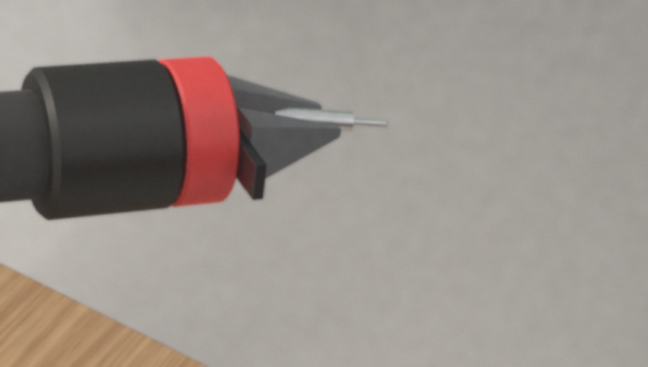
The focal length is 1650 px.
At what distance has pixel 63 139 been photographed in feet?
2.463

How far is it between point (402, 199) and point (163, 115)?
5.937ft

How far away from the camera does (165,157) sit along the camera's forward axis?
0.771m

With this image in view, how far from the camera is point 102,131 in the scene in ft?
2.487

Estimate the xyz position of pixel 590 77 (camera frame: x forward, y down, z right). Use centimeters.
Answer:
(275.6, -17.6, 44.4)

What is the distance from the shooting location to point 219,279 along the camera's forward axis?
246.2cm

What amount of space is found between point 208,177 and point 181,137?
26mm

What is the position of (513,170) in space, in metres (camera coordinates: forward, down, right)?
(2.607, -0.020, 0.298)

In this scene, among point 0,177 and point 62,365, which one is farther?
point 62,365

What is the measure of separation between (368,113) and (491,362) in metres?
0.544

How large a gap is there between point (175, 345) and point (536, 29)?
89.6cm

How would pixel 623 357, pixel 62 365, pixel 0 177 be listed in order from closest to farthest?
pixel 0 177, pixel 62 365, pixel 623 357

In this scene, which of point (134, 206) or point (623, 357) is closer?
point (134, 206)

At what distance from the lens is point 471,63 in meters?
2.787

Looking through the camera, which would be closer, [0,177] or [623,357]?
[0,177]

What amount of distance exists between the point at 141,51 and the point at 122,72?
81.48 inches

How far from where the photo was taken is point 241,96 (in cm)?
82.8

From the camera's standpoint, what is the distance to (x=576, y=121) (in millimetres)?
2682

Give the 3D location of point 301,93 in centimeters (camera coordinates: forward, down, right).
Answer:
(274.5, -14.9, -3.7)

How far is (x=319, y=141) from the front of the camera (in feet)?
2.695

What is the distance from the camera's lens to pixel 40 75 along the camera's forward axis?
768 mm

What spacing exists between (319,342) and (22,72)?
2.560 feet

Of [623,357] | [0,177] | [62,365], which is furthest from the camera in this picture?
[623,357]
